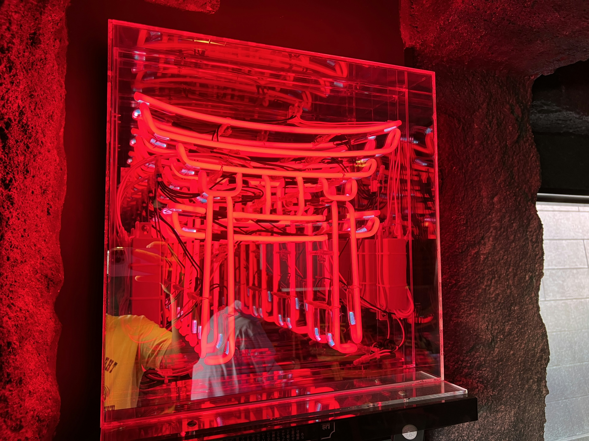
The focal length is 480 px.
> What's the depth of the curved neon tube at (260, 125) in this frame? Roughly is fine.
Roughly 0.83 metres.
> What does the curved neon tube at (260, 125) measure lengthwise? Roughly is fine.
0.46 metres, roughly.
